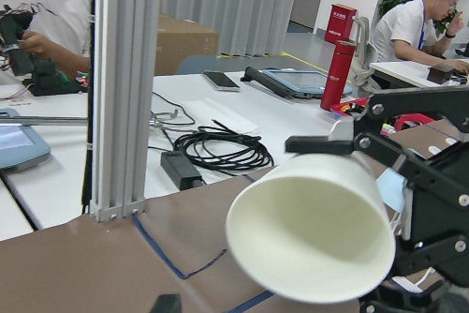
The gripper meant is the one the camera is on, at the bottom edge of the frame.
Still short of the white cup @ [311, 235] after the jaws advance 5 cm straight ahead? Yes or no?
yes
